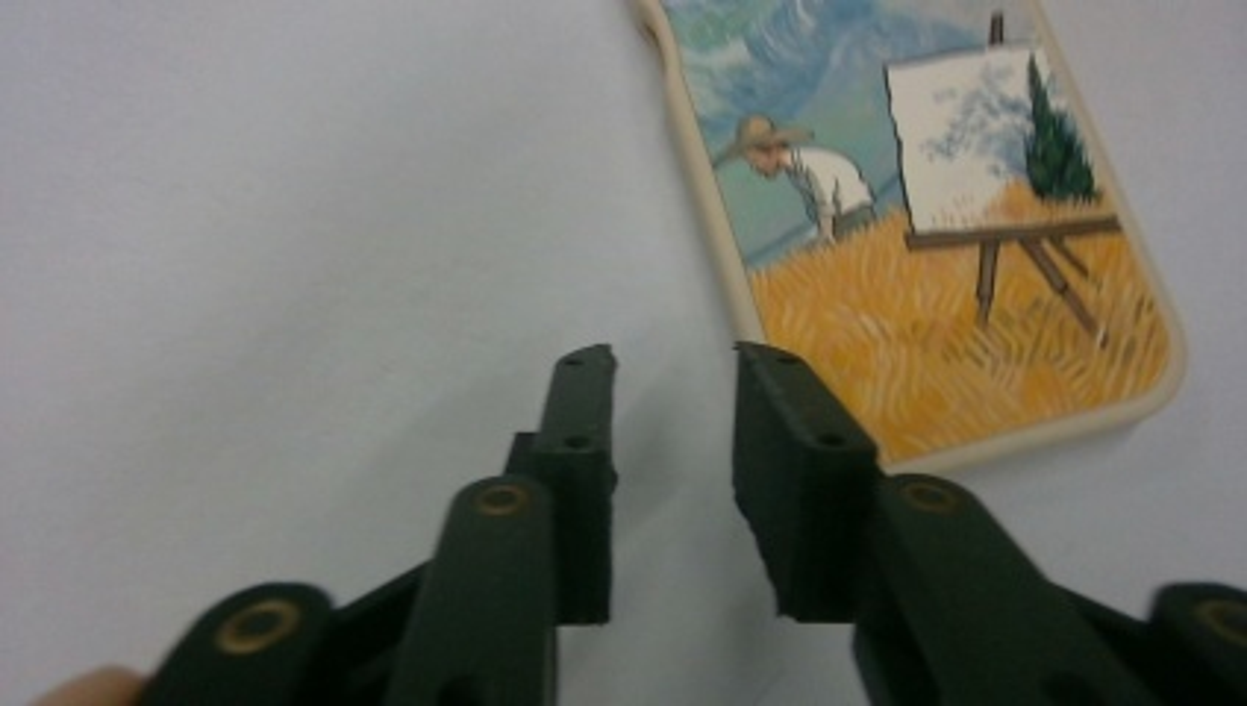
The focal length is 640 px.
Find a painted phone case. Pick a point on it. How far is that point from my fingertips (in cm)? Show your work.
Where the fingertips would meet: at (677, 395), depth ≈ 11.4 cm
Painted phone case: at (924, 230), depth ≈ 12.2 cm
Ahead = object depth - fingertip depth = 12.2 - 11.4 = 0.8 cm
Right of the fingertips ≈ 4.8 cm
Down from the fingertips ≈ -3.1 cm
Straight-line distance = √(ahead² + right² + down²) = √(0.8² + 4.8² + (-3.1)²) = 5.8 cm
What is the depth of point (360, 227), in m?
0.137
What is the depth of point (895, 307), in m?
0.119
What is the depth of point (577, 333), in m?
0.131
